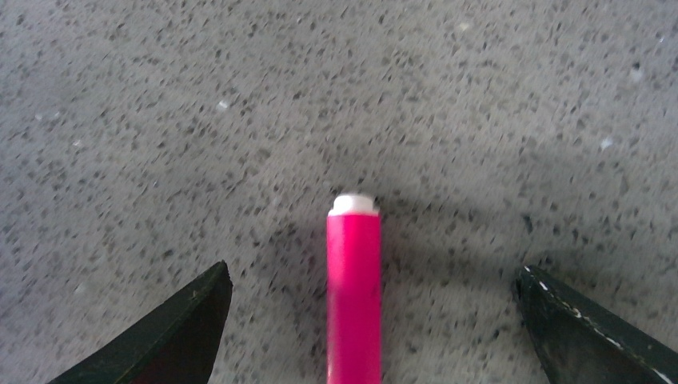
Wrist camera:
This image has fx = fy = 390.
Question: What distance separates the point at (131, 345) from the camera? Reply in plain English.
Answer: The point at (131, 345) sits about 6.7 cm away.

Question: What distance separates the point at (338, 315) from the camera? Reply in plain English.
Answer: The point at (338, 315) sits about 9.9 cm away.

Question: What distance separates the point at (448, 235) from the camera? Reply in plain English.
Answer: The point at (448, 235) sits about 11.1 cm away.

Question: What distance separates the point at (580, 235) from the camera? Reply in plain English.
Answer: The point at (580, 235) sits about 10.5 cm away.

